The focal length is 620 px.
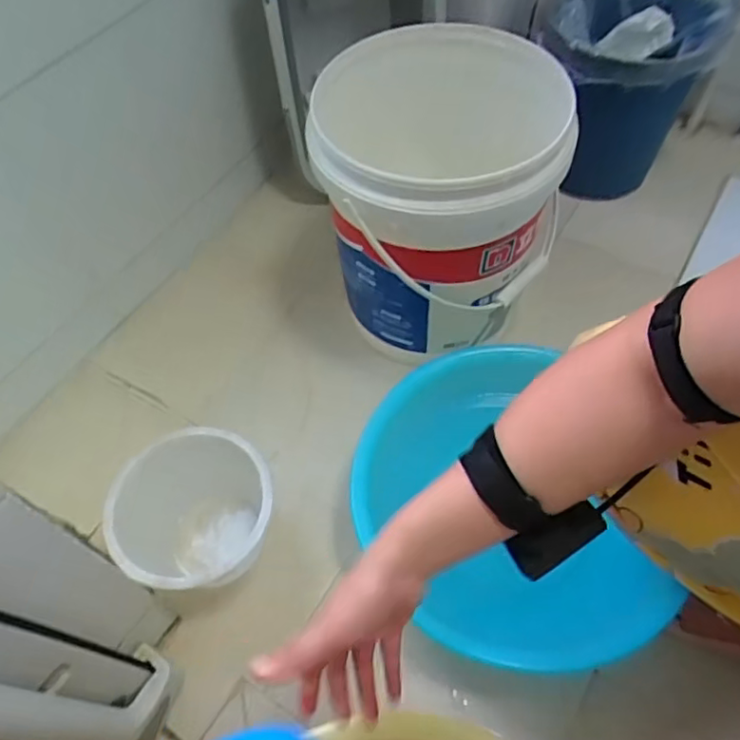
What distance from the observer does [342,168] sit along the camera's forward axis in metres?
0.651

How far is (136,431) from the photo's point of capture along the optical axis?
91.5cm

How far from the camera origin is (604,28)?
1.036 metres

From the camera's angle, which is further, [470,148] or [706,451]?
[470,148]

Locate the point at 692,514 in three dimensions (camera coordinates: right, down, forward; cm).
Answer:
(22.5, 10.1, 42.9)

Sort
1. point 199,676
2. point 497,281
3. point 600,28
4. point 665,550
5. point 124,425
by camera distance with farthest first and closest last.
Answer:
point 600,28
point 124,425
point 497,281
point 199,676
point 665,550

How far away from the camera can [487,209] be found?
64.5 centimetres

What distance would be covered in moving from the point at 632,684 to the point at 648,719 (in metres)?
0.042

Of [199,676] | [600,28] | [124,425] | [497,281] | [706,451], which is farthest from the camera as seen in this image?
[600,28]

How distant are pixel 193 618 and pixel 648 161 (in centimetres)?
104.5

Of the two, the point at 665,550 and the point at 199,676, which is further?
the point at 199,676

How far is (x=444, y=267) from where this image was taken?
28.62 inches

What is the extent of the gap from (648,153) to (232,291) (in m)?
0.760

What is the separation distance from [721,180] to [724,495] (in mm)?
976

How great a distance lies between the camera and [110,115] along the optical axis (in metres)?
1.220

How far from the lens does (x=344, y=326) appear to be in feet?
3.345

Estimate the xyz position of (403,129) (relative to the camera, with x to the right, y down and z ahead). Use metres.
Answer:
(0.047, -0.341, 0.872)

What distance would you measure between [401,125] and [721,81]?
0.640m

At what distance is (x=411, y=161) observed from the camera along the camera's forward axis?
3.050 ft

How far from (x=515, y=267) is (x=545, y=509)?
44.0 cm

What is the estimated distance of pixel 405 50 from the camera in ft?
2.484

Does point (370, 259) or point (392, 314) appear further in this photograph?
point (392, 314)

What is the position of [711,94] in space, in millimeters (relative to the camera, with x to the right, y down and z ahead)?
(615, -495, 1104)
